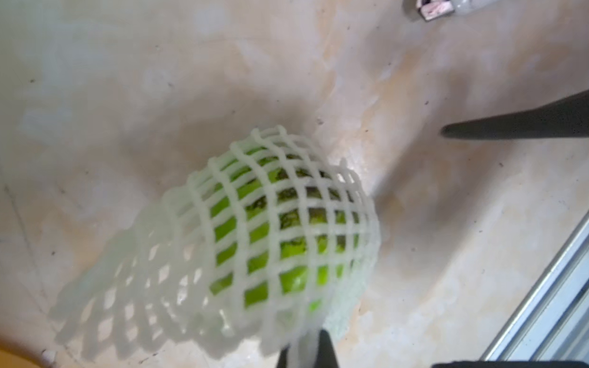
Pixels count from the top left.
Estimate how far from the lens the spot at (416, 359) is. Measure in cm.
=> 22.3
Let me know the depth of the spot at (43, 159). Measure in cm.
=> 14.3
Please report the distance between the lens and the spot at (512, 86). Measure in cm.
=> 18.7
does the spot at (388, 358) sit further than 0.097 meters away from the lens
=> yes
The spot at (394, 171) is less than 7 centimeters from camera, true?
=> no
